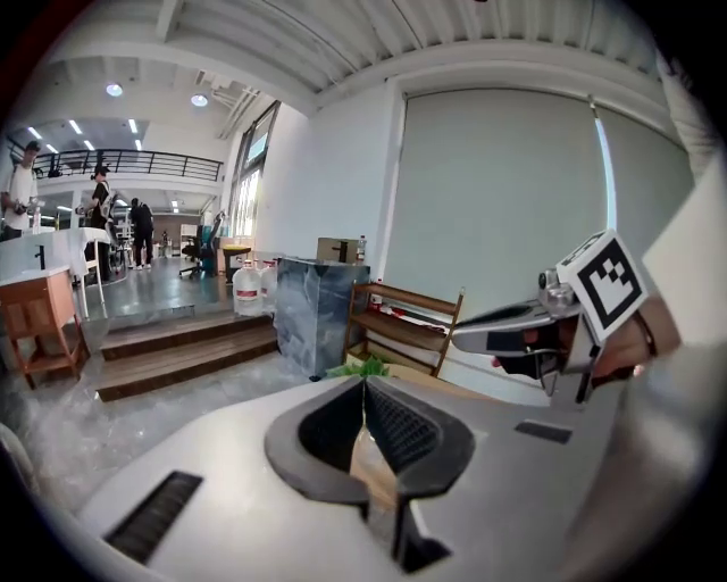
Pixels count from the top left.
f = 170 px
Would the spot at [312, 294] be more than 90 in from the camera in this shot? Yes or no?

No

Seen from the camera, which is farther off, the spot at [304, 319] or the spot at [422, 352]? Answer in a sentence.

Comparing the spot at [422, 352] and the spot at [304, 319], the more distant object is the spot at [422, 352].

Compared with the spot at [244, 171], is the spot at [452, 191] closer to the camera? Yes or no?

Yes

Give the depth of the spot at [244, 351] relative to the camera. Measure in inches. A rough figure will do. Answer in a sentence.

From where the picture was taken, the spot at [244, 351] is about 46 in away.

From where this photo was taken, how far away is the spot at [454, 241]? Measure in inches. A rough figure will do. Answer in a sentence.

In this image, the depth of the spot at [454, 241] is roughly 48 in.

